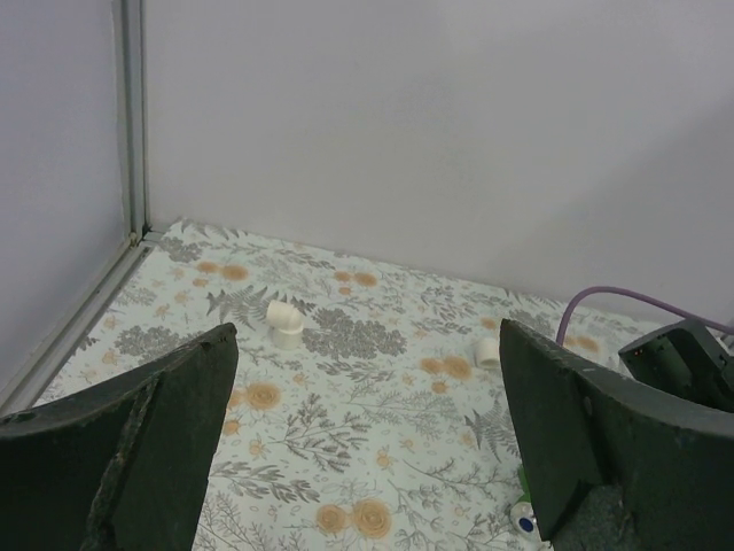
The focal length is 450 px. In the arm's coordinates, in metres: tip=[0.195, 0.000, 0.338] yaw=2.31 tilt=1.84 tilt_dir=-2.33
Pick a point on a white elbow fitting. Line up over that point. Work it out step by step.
White elbow fitting: at (283, 316)
Where the gripper would land: below the picture
Error right in the picture ≈ -0.041 m
Error up in the picture ≈ 0.334 m
Picture right, in the arm's axes = (cos(yaw), sin(yaw)) = (cos(2.31), sin(2.31)) = (-0.674, 0.739)
Picture up, in the arm's axes = (-sin(yaw), cos(yaw)) = (-0.739, -0.674)
Move = error right × picture right + error up × picture up = -0.041 × (-0.674, 0.739) + 0.334 × (-0.739, -0.674) = (-0.219, -0.255) m
Target = tip + move = (0.195, 0.000) + (-0.219, -0.255) = (-0.024, -0.255) m
Length of the move = √((-0.219)² + (-0.255)²) = 0.336 m
Lined up to begin with (within 0.02 m)? 0.336 ≥ 0.02, so no
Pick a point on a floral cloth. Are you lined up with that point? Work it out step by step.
Floral cloth: at (368, 439)
Where the gripper would land: below the picture
Error right in the picture ≈ 0.083 m
Error up in the picture ≈ 0.213 m
Picture right, in the arm's axes = (cos(yaw), sin(yaw)) = (cos(2.31), sin(2.31)) = (-0.674, 0.739)
Picture up, in the arm's axes = (-sin(yaw), cos(yaw)) = (-0.739, -0.674)
Move = error right × picture right + error up × picture up = 0.083 × (-0.674, 0.739) + 0.213 × (-0.739, -0.674) = (-0.213, -0.082) m
Target = tip + move = (0.195, 0.000) + (-0.213, -0.082) = (-0.018, -0.082) m
Length of the move = √((-0.213)² + (-0.082)²) = 0.228 m
Lined up (within 0.02 m)? 0.228 ≥ 0.02, so no
